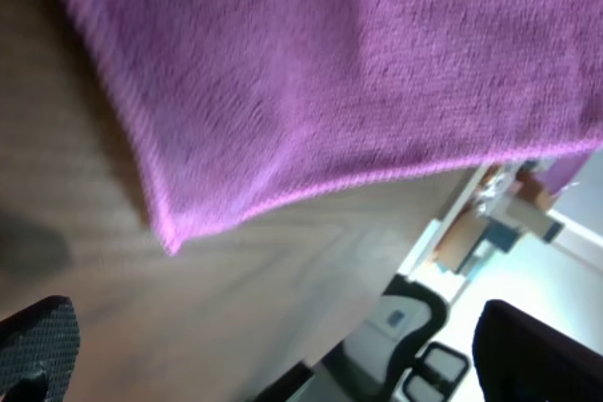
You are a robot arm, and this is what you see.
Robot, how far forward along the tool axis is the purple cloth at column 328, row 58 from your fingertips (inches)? Roughly 2.4in ahead of the tips.
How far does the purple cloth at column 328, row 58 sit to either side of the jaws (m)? Roughly 0.018m to the right for the purple cloth at column 328, row 58.
